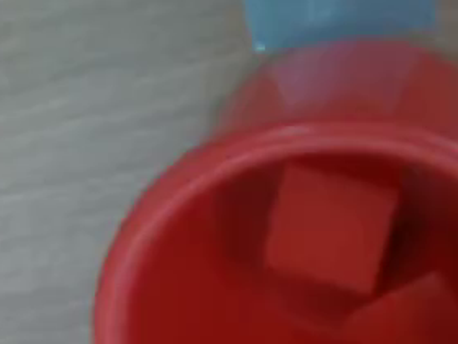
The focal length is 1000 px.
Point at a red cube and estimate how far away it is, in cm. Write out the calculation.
Pixel: (327, 220)
Edges: (316, 282), (342, 175)
Span in the image = sqrt((342 - 316)^2 + (282 - 175)^2) = 110 px
Physical span ≈ 2.6 cm
Distance from the camera = focal length * physical span / span in the image = 1000 * 2.6 / 110 = 23.6 cm
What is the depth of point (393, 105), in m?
0.180
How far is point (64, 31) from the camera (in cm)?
25.0
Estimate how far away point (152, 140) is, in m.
0.255
